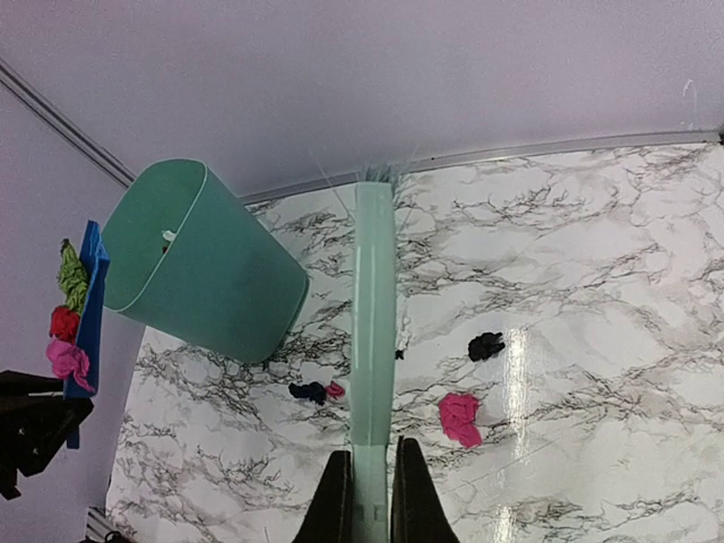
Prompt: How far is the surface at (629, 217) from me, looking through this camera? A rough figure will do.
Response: ~17 in

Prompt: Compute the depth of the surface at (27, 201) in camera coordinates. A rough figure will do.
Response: ~23 in

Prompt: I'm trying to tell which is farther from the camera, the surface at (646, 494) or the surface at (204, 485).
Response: The surface at (204, 485)

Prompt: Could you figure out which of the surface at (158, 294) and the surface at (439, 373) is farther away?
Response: The surface at (439, 373)

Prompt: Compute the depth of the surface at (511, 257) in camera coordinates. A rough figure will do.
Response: ~19 in

